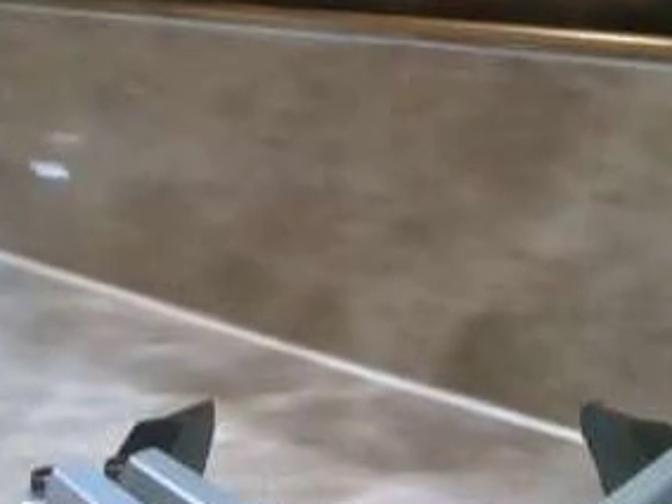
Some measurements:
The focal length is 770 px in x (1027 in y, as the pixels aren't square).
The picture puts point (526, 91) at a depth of 0.297 metres.
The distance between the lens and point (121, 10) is 0.392 metres.
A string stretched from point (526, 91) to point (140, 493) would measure 0.204 metres.
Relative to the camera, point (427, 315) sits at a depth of 0.351 metres.
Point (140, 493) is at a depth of 0.147 metres.
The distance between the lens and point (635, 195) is 0.288 metres.
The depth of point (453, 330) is 0.346 metres.
